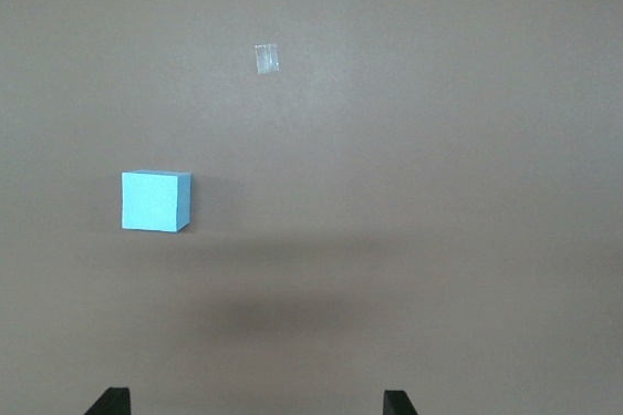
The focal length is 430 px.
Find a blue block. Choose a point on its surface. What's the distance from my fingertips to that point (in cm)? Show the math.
Where the fingertips would meet: pixel (258, 398), depth ≈ 16.4 cm
Blue block: pixel (155, 195), depth ≈ 45.5 cm
Ahead = object depth − fingertip depth = 45.5 − 16.4 = 29.1 cm
Right of the fingertips ≈ -12.8 cm
Down from the fingertips ≈ -10.5 cm
Total distance = √(ahead² + right² + down²) = √(29.1² + (-12.8)² + (-10.5)²) = 33.5 cm
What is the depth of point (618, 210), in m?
0.513
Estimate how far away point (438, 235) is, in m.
0.519
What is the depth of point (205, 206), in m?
0.510
